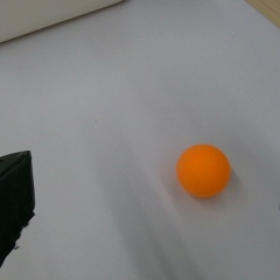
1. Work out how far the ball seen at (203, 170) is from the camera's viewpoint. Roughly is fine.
About 0.18 metres
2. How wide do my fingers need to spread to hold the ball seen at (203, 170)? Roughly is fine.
About 0.04 metres
